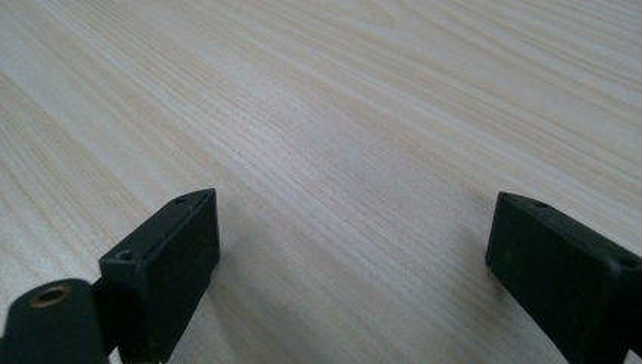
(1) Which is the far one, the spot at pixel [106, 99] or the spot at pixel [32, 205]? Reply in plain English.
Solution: the spot at pixel [106, 99]
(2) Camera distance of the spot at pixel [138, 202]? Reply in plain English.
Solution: 110 mm, roughly.
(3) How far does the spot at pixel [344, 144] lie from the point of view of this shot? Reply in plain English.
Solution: That's 121 mm.
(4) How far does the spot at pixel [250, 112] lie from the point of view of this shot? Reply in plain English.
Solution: It's about 129 mm away.
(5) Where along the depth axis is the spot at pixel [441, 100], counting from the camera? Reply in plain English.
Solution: The depth is 132 mm.
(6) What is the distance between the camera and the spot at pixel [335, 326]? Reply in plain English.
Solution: About 92 mm from the camera.
